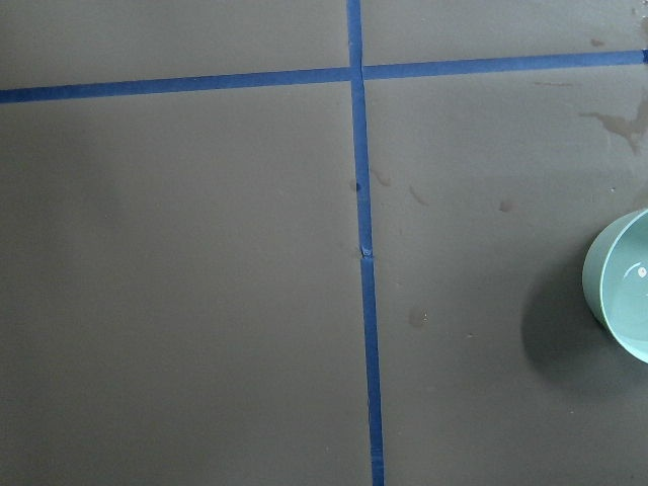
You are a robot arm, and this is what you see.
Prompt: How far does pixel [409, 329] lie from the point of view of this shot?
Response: 36.5 centimetres

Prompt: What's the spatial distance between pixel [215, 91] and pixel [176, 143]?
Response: 4.8 centimetres

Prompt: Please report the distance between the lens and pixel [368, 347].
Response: 36.6 centimetres

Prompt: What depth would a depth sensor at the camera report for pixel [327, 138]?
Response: 35.0 centimetres

